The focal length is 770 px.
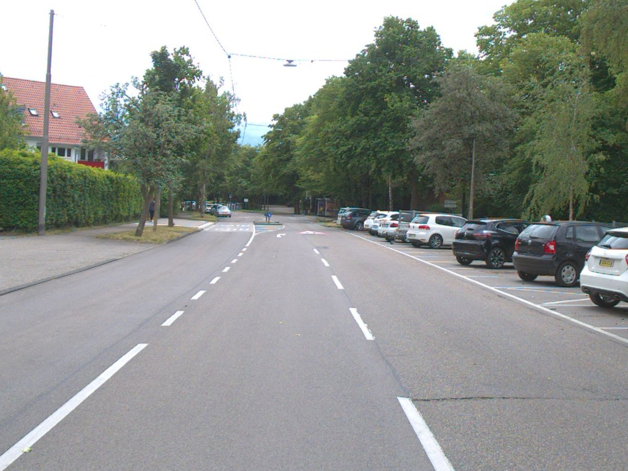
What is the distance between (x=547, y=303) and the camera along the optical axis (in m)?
13.6

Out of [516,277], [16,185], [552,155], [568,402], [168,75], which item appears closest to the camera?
[568,402]

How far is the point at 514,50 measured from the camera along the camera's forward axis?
169 ft

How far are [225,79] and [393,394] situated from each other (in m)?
67.7

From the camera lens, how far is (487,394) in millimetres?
6676

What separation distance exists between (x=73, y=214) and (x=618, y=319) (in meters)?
29.0

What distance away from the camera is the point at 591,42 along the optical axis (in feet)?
72.0

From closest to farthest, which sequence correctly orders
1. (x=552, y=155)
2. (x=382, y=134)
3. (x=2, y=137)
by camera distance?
(x=552, y=155) → (x=2, y=137) → (x=382, y=134)

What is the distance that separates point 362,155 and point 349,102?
572cm

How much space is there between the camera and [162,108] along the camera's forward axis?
31077 millimetres

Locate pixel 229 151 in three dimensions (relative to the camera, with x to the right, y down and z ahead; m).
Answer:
(-8.33, -7.98, 76.46)

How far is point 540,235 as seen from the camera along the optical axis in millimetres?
18129

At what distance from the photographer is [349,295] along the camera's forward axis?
14.3 meters

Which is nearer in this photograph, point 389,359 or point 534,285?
point 389,359

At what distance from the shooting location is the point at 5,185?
29.7 metres

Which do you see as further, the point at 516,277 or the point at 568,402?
the point at 516,277

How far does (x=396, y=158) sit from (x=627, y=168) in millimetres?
21728

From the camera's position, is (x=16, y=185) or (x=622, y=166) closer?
(x=16, y=185)

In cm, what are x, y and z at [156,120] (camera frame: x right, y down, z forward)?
(-619, -431, 3047)

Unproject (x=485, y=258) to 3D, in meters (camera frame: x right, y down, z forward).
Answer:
(5.01, 0.63, 22.56)

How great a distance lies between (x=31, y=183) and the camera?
1190 inches

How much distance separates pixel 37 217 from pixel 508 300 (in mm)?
21927

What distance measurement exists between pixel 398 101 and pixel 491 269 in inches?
1242
